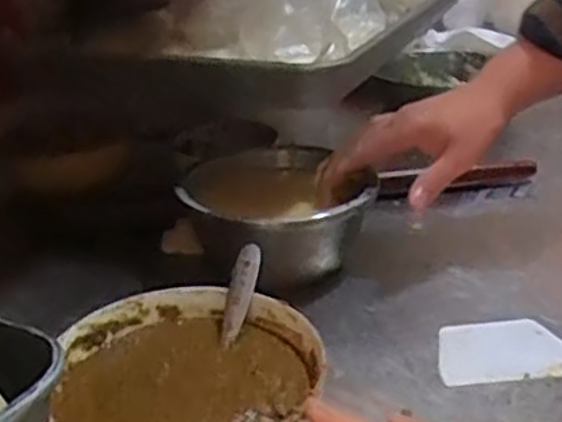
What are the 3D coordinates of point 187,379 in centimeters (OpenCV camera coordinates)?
(-6.0, 10.9, 51.0)

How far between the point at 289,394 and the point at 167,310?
0.401ft

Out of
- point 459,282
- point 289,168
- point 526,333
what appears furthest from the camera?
point 289,168

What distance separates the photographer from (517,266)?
0.796 metres

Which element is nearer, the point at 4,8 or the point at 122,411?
the point at 122,411

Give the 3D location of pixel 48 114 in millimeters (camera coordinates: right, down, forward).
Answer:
(-300, -125, 1025)

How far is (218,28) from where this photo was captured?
83.6cm

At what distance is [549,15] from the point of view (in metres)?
0.735

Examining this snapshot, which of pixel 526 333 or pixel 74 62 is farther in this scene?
pixel 74 62

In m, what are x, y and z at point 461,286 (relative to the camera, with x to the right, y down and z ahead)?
(0.168, 0.070, 0.738)

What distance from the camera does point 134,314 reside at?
56.4cm

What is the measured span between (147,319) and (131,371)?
5.6 cm

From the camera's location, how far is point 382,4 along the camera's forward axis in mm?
906

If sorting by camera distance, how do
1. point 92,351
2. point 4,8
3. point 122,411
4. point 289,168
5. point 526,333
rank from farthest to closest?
point 4,8, point 289,168, point 526,333, point 92,351, point 122,411

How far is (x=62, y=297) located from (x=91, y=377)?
0.237 metres

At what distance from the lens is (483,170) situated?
946 millimetres

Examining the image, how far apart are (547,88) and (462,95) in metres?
0.075

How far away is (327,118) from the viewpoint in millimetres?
1118

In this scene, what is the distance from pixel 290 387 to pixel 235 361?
47 millimetres

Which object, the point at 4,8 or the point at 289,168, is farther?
the point at 4,8

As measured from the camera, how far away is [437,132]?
70.1cm

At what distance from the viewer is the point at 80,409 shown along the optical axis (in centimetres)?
47.7

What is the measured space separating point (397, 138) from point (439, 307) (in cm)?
15.6
